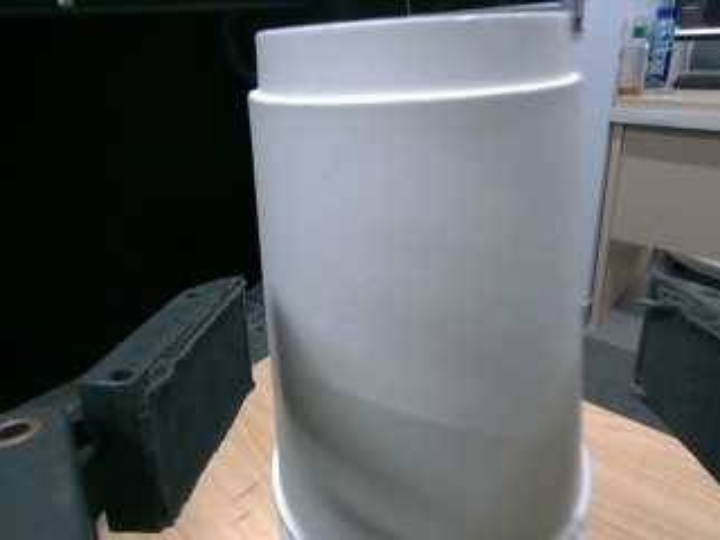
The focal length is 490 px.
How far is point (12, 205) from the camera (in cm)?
104.1
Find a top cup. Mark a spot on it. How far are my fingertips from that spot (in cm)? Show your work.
Where the fingertips would meet: pixel (440, 298), depth ≈ 11.2 cm
Top cup: pixel (421, 271), depth ≈ 8.8 cm
Forward = object depth − fingertip depth = 8.8 − 11.2 = -2.4 cm
Right of the fingertips ≈ -0.5 cm
Down from the fingertips ≈ -0.6 cm
Straight-line distance = √(forward² + right² + down²) = √((-2.4)² + (-0.5)² + (-0.6)²) = 2.5 cm
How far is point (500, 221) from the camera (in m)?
0.09
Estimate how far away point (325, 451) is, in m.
0.11
